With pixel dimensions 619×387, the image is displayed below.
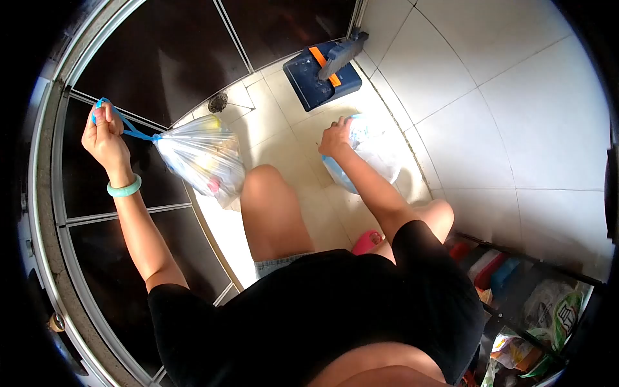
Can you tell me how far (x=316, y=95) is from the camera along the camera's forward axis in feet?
2.621

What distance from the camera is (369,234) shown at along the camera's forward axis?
2.619 ft

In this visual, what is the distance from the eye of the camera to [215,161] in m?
0.446

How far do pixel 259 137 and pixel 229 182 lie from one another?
1.117 ft

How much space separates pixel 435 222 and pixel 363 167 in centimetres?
26.8

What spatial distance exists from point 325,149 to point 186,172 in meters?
0.362

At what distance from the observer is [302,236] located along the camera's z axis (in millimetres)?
540

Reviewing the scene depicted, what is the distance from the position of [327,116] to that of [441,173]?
547 mm

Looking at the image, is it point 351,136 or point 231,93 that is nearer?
point 351,136

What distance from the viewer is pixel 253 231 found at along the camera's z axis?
47.0cm

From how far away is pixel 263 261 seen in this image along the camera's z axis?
18.90 inches

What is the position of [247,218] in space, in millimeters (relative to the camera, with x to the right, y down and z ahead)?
(-181, 64, 476)

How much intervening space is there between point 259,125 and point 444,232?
812 mm

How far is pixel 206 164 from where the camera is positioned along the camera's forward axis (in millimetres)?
421

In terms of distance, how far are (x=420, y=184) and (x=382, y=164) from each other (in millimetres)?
371

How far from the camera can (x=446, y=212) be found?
477mm

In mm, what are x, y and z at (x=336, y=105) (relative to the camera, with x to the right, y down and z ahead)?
(80, -389, 811)

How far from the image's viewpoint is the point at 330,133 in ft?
1.727

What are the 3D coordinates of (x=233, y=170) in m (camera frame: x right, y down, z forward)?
(-0.249, -0.067, 0.536)
